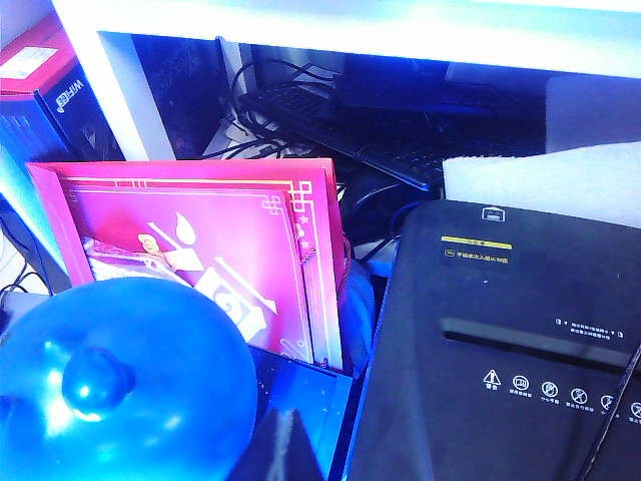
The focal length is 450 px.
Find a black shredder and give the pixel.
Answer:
(511, 340)

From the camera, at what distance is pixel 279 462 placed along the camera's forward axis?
8.0cm
